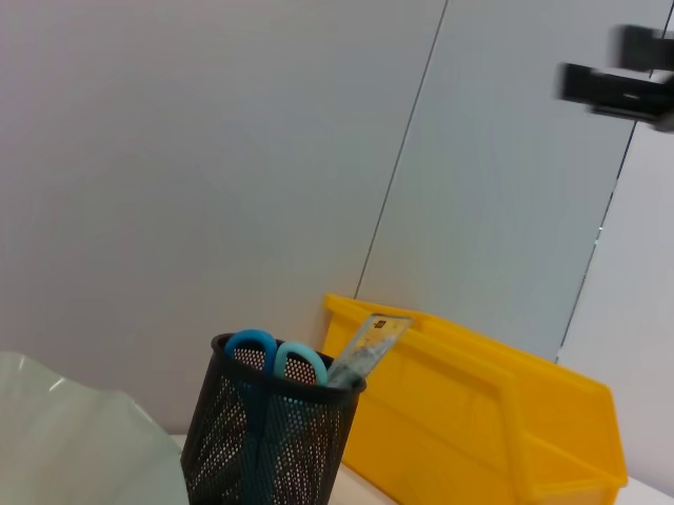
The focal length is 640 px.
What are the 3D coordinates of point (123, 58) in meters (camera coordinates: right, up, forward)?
(-0.121, 0.116, 0.381)

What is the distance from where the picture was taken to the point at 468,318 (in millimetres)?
677

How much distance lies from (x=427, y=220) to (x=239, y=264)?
206 mm

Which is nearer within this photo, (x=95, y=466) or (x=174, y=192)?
(x=95, y=466)

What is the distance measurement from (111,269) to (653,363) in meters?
0.643

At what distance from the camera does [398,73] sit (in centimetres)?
52.8

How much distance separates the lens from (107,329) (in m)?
0.413

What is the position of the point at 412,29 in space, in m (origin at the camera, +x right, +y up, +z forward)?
(0.067, 0.185, 0.527)

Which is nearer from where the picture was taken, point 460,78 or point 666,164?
point 460,78

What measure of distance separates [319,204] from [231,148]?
0.093 m

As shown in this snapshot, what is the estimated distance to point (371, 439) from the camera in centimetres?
48.0

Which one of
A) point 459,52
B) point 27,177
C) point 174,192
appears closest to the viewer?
point 27,177

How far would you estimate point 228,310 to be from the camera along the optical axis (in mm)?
470

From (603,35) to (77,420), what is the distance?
0.671 meters

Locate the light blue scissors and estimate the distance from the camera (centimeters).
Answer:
[276, 359], 30.1 centimeters

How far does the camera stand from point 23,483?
316 millimetres

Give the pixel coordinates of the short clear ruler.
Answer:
(360, 345)

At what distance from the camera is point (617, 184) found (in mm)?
823

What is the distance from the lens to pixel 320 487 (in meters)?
0.313
